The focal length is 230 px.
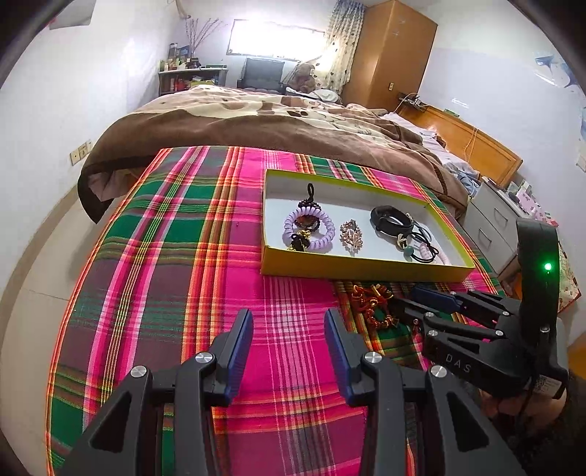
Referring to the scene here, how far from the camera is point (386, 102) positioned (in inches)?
69.39

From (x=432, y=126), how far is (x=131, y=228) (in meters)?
2.21

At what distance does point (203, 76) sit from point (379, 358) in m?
2.85

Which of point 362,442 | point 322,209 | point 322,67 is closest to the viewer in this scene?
point 362,442

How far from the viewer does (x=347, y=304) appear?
0.638 feet

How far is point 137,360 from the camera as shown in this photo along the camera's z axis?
0.391ft

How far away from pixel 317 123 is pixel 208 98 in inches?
21.02

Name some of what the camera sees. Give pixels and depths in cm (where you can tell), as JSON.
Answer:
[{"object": "dark chair", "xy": [262, 73], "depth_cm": 197.9}, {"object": "bed", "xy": [278, 121], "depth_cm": 76.1}, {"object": "patterned curtain", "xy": [339, 44]}, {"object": "tall wooden wardrobe", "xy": [392, 55]}, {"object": "bright window", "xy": [275, 38]}, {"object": "cluttered shelf", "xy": [187, 75], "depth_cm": 172.5}]

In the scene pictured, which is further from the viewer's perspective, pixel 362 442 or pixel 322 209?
pixel 322 209

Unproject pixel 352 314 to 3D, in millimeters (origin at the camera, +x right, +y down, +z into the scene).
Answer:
(55, 51, 188)

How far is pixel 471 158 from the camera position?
3.648ft

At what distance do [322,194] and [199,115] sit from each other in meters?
0.66

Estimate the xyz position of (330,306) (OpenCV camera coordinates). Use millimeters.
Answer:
(35, 44, 189)

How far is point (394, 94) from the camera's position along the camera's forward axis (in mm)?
1684

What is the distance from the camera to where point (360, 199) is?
31.7 centimetres

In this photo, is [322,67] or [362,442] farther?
[322,67]

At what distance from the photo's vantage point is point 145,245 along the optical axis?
19.0cm

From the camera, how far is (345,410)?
0.13 metres
